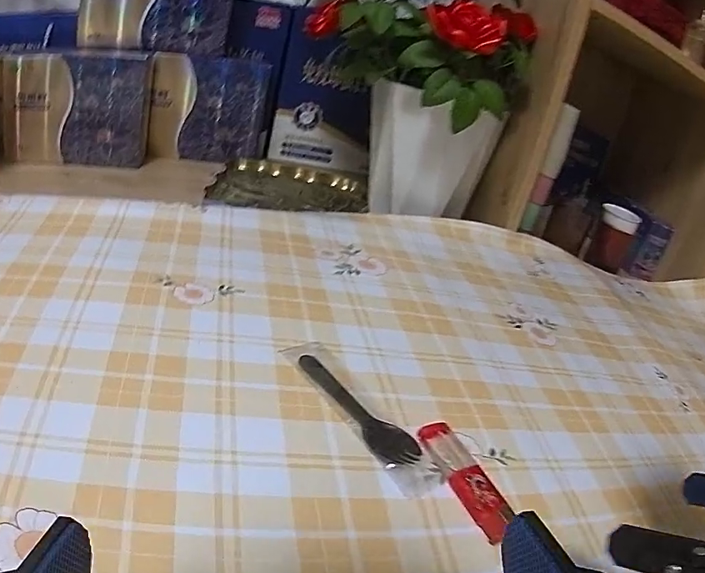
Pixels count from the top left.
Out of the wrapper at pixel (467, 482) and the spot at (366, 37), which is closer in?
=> the wrapper at pixel (467, 482)
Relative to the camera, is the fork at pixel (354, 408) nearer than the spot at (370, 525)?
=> no
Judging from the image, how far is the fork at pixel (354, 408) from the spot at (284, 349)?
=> ~67 mm
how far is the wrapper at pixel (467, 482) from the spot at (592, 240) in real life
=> ~621 mm
